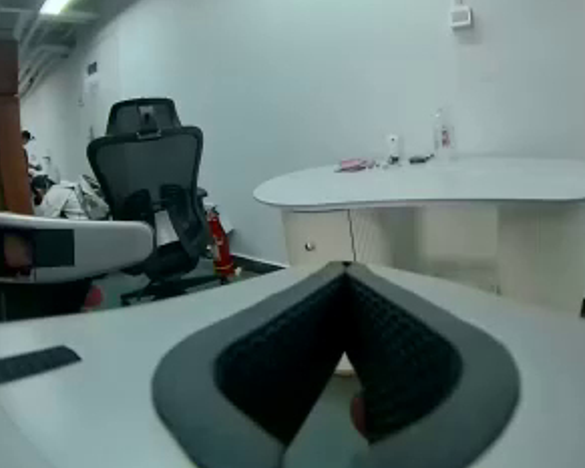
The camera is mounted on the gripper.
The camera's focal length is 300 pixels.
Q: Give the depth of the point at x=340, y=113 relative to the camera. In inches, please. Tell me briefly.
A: In camera coordinates, the point at x=340, y=113 has a depth of 51.6 in.
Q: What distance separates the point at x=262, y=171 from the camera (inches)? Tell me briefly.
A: The point at x=262, y=171 appears at a camera distance of 68.3 in.
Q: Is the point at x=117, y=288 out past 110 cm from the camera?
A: yes
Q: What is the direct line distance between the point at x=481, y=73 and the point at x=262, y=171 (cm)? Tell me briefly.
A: From the point at x=481, y=73 to the point at x=262, y=171 it is 124.9 cm.
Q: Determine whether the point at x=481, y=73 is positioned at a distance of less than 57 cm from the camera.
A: no
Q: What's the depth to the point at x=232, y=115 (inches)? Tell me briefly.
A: The point at x=232, y=115 appears at a camera distance of 67.8 in.
